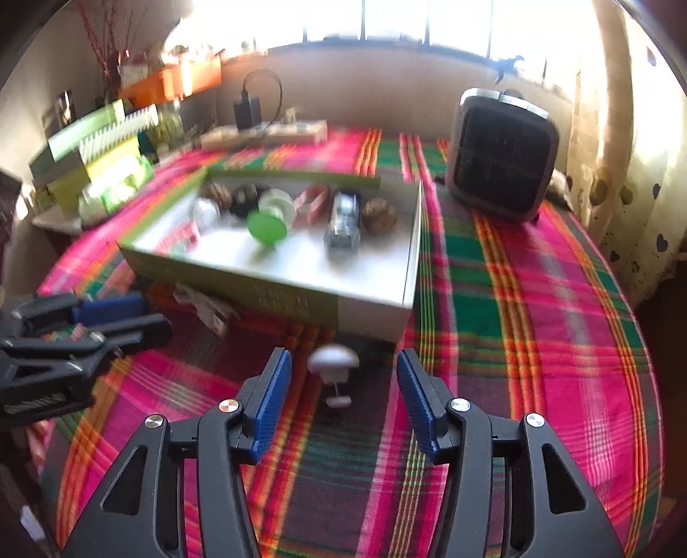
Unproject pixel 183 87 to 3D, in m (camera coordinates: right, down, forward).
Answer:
(-0.347, -0.442, 0.376)

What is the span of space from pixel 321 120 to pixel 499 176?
480 millimetres

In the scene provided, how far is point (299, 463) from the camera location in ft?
0.355

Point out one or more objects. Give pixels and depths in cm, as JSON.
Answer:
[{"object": "plaid desk", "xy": [537, 322], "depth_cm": 16.1}, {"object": "green box", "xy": [266, 292], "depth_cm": 15.2}, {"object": "white mushroom-shaped knob", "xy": [333, 365], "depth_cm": 12.3}]

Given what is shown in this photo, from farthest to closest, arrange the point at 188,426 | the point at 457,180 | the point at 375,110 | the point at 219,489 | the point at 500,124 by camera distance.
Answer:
the point at 375,110, the point at 457,180, the point at 500,124, the point at 188,426, the point at 219,489

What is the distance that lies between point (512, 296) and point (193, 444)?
0.718 ft

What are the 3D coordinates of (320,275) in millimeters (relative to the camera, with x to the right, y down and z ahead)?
(-15, -9, 192)

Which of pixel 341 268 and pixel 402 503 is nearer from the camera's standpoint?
pixel 402 503

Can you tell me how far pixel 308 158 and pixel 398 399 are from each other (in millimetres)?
346

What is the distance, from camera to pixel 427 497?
0.094 metres

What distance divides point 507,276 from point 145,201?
465mm

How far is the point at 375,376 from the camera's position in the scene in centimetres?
14.1

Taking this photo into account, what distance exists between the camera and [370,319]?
144mm

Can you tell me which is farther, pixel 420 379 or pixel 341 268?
pixel 341 268

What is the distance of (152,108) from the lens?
355mm

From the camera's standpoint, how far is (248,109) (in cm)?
39.1

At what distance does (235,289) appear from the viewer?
0.160 metres

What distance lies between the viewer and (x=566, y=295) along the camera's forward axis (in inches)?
7.03
